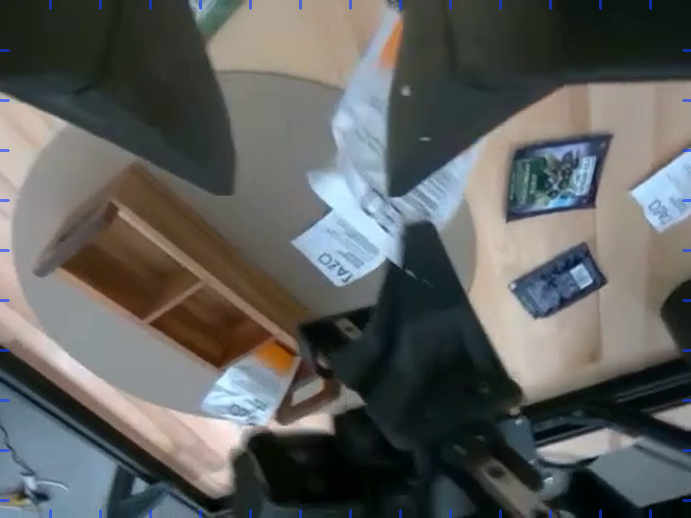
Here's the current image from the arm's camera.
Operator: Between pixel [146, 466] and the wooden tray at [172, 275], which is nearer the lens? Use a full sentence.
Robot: In the depth comparison of the wooden tray at [172, 275] and pixel [146, 466], the closer one is the wooden tray at [172, 275].
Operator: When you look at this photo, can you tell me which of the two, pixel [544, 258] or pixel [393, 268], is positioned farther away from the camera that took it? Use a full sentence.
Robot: Between pixel [544, 258] and pixel [393, 268], the object deeper in the scene is pixel [544, 258].
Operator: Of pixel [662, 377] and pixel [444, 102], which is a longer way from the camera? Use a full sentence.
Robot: Of pixel [662, 377] and pixel [444, 102], the more distant from the viewpoint is pixel [662, 377].
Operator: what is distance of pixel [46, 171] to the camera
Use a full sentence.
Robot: The distance from the camera to pixel [46, 171] comes out to 0.320 m.
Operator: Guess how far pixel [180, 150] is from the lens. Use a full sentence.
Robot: The camera is separated from pixel [180, 150] by 0.080 m.
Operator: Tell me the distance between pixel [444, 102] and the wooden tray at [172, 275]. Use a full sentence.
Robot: The wooden tray at [172, 275] lies at a distance from pixel [444, 102] of about 0.338 m.
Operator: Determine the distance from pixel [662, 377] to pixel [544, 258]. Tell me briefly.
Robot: Straight-line distance, pixel [662, 377] to pixel [544, 258]: 0.258 m.
